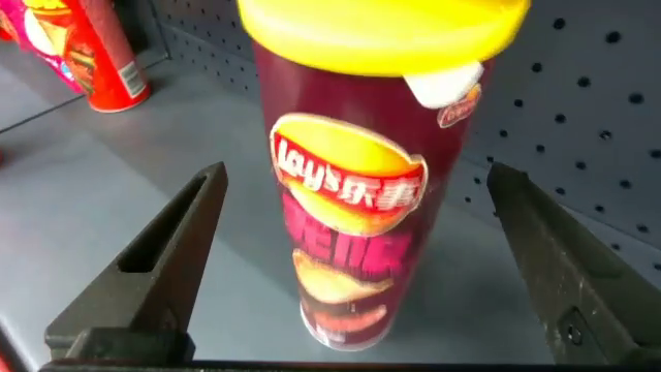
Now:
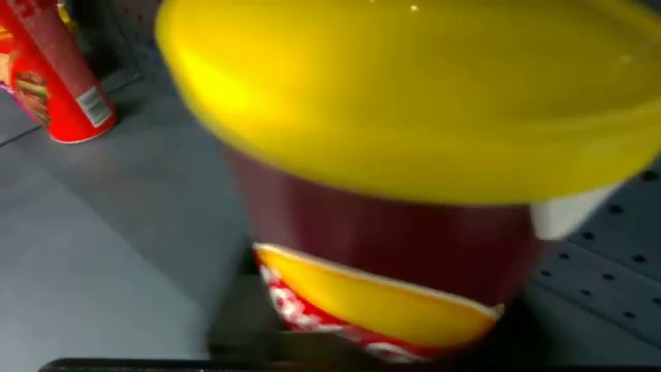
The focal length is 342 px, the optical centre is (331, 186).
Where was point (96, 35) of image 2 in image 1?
[130, 16]
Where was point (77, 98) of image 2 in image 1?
[119, 70]
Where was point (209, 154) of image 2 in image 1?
[233, 126]
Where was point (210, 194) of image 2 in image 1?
[235, 159]
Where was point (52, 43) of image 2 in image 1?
[101, 20]
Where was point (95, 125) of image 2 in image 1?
[132, 96]
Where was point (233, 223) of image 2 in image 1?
[257, 184]
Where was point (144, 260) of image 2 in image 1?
hidden
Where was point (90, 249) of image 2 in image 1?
[133, 200]
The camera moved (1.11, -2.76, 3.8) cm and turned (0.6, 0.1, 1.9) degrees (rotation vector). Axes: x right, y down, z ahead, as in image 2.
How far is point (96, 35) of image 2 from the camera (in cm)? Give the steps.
In image 1: (130, 16)
Lens distortion: small
Without the rotation = (130, 16) rotated by (-0.6, -0.1, -1.9) degrees = (125, 27)
Parallax in x = 125 − 96 = 29 px
Pixels from centre = 125 − 331 = -206 px
Depth = (focal length × move right − pixels from centre × move ahead) / parallax = (342 × 1.11 − (-206) × 3.8) / 29 = (379.62 − (-782.8)) / 29 = 1162.42 / 29 = 40.1 cm
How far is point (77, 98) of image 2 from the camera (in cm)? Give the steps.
In image 1: (119, 70)
Lens distortion: small
Without the rotation = (119, 70) rotated by (-0.6, -0.1, -1.9) degrees = (115, 81)
Parallax in x = 115 − 77 = 38 px
Pixels from centre = 115 − 331 = -216 px
Depth = (focal length × move right − pixels from centre × move ahead) / parallax = (342 × 1.11 − (-216) × 3.8) / 38 = (379.62 − (-820.8)) / 38 = 1200.42 / 38 = 31.6 cm
